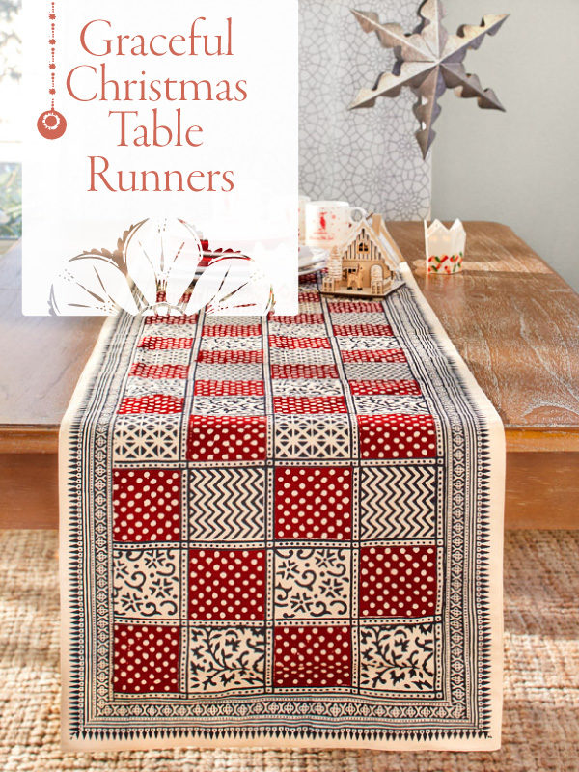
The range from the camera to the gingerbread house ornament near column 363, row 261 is 2.0 metres.
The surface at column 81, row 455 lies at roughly 1.5 metres from the camera.
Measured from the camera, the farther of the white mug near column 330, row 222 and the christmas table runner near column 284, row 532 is the white mug.
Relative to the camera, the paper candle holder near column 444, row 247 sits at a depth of 2.1 metres.
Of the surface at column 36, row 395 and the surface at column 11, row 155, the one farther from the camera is the surface at column 11, row 155.
